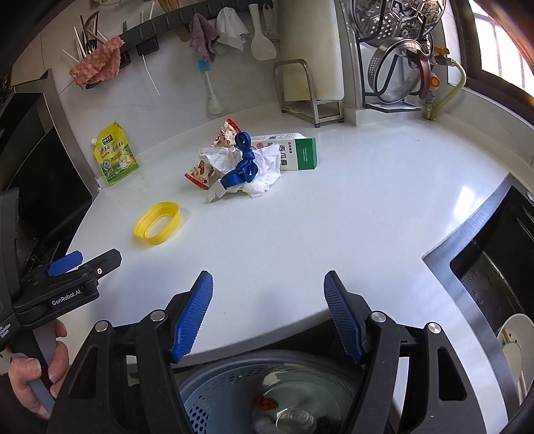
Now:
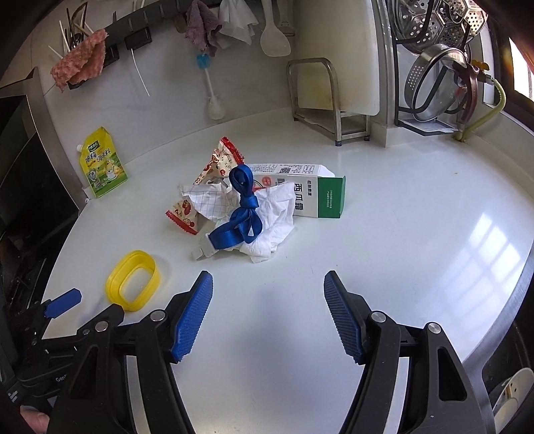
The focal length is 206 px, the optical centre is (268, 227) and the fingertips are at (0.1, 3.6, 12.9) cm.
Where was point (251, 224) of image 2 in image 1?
[250, 169]
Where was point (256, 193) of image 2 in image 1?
[253, 151]
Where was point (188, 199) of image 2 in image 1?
[204, 159]
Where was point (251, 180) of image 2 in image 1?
[249, 141]
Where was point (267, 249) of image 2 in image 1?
[262, 187]
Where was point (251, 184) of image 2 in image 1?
[249, 144]
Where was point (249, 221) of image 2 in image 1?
[249, 167]
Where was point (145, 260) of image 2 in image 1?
[168, 210]
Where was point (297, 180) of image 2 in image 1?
[281, 142]
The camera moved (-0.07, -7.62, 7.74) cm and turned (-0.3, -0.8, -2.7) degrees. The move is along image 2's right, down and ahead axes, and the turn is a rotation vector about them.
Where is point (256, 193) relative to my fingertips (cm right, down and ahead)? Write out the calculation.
Match in image 1: (253, 151)
Lens distortion: too large to triangulate
Depth ≈ 19.5 cm
Right of the camera = (x - centre x) · depth / focal length = (256 - 268) · 19.5 / 206 = -1.1 cm
Down from the camera = (y - centre y) · depth / focal length = (193 - 227) · 19.5 / 206 = -3.2 cm
From the fingertips = (right, down, depth) - fingertips = (-1.1, -3.2, 19.5) - (0.1, 3.6, 12.9) = (-1.2, -6.8, 6.6) cm
Is that point where the fingertips would close? no
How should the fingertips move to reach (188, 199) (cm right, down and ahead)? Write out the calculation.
Match in image 1: (204, 159)
Lens distortion: too large to triangulate
Depth ≈ 19.7 cm
Right of the camera ≈ -8.1 cm
Down from the camera ≈ -2.9 cm
From the fingertips = (right, down, depth) - fingertips = (-8.1, -2.9, 19.7) - (0.1, 3.6, 12.9) = (-8.2, -6.5, 6.8) cm
Is that point where the fingertips would close? no
